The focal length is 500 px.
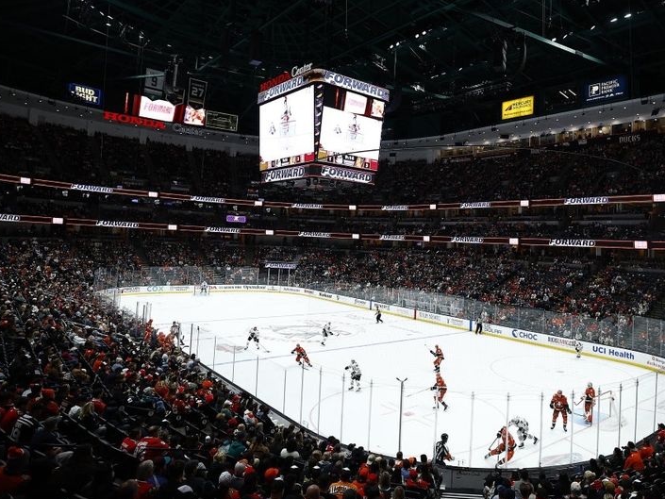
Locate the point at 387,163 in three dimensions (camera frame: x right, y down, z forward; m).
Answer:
(6.89, -10.42, 61.03)

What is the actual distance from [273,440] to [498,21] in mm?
25120

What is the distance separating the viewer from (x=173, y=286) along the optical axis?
42.0 m

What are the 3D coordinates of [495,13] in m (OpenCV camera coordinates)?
(9.67, -13.90, 28.88)

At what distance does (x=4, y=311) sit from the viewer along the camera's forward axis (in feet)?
56.4

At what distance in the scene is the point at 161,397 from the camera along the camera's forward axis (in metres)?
12.2

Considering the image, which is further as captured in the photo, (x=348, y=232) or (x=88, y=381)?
(x=348, y=232)

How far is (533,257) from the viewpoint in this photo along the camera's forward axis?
3898 cm

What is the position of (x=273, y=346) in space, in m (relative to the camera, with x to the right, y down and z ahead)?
(-2.73, 4.71, 24.82)

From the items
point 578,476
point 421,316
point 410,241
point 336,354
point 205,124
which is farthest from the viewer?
point 410,241

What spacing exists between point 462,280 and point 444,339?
11.8 m

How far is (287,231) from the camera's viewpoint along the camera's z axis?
59.8m

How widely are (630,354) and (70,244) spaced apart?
152ft

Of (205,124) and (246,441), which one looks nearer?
(246,441)

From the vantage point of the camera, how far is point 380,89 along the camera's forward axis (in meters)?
29.0

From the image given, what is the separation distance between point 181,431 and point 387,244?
46.9 m

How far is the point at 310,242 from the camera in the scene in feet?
206

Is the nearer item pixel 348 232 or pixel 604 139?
pixel 604 139

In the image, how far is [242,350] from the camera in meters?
23.0

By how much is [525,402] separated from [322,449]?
8469mm

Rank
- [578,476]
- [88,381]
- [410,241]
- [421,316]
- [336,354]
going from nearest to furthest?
[578,476] → [88,381] → [336,354] → [421,316] → [410,241]

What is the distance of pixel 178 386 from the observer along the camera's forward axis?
1351 centimetres

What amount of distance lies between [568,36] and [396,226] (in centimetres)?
2830
